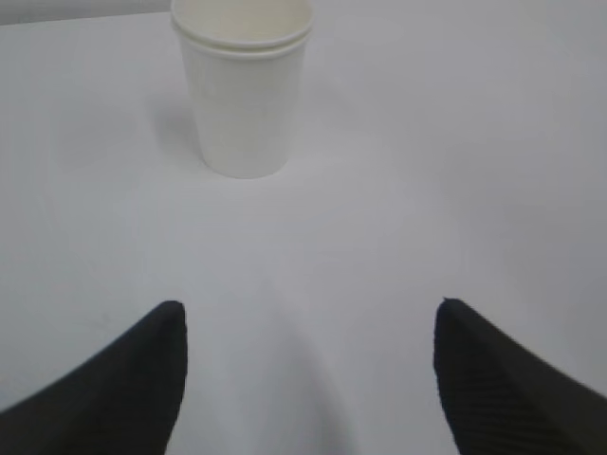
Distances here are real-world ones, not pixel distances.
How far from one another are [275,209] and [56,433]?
0.191 metres

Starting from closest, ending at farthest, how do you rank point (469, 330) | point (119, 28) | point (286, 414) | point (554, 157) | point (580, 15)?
1. point (469, 330)
2. point (286, 414)
3. point (554, 157)
4. point (119, 28)
5. point (580, 15)

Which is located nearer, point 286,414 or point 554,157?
point 286,414

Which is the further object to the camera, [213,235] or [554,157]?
[554,157]

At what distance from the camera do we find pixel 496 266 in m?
0.235

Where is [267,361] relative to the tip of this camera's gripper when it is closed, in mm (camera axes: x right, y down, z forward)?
(-17, 29, 69)

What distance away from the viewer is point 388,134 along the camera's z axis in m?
0.311

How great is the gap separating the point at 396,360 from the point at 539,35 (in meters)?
0.389

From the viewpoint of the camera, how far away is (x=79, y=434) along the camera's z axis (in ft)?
0.219

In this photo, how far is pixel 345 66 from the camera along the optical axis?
0.373 meters

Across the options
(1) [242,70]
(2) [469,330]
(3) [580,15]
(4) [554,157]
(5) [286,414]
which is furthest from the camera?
(3) [580,15]

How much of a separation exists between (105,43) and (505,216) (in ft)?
1.040

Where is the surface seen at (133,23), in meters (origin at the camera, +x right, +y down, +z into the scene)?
(-0.143, -0.159, 0.395)

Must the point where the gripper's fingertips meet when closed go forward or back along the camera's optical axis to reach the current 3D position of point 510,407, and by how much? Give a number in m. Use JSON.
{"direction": "back", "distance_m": 0.039}

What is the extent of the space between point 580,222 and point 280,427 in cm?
20.1

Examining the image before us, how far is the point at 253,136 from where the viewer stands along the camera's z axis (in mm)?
246

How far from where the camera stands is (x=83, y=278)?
211 mm

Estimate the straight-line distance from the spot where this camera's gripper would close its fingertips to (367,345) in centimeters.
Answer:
8.5

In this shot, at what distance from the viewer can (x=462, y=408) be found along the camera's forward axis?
10.3 centimetres

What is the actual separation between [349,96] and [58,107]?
196 millimetres

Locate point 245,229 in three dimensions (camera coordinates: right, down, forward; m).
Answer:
(-0.030, 0.009, 0.240)

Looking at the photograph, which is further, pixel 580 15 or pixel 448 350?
pixel 580 15

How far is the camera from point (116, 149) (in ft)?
0.912

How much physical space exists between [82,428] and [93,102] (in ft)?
0.930

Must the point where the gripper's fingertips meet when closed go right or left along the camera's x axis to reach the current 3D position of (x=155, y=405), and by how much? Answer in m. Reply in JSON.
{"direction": "left", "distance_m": 0.033}

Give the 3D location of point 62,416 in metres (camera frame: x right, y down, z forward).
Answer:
(-0.036, 0.031, 0.070)

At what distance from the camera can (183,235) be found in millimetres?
234
